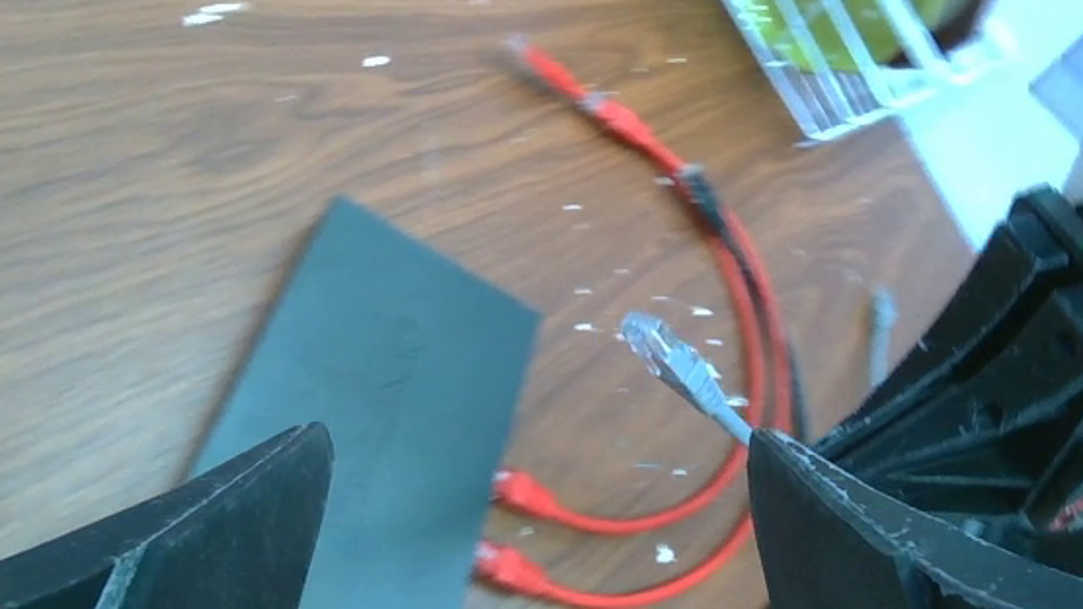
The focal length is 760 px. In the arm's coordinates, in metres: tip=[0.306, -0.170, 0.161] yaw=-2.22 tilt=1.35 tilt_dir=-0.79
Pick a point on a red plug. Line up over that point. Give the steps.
Red plug: pixel (502, 567)
Spot straight below the gripper: (327, 542)
Gap right in the picture ≈ 0.071 m
Gap up in the picture ≈ 0.001 m
Picture right, in the arm's axes = (cos(yaw), sin(yaw)) = (cos(-2.22), sin(-2.22)) = (-0.605, -0.797)
Picture up, in the arm's axes = (-sin(yaw), cos(yaw)) = (0.797, -0.605)
Move = gap right × picture right + gap up × picture up = 0.071 × (-0.605, -0.797) + 0.001 × (0.797, -0.605) = (-0.042, -0.057) m
Goal = tip + move = (0.306, -0.170) + (-0.042, -0.057) = (0.264, -0.227) m
Length of the move = √((-0.042)² + (-0.057)²) = 0.071 m
Lined up before the move (within 0.02 m)? 0.071 ≥ 0.02, so no
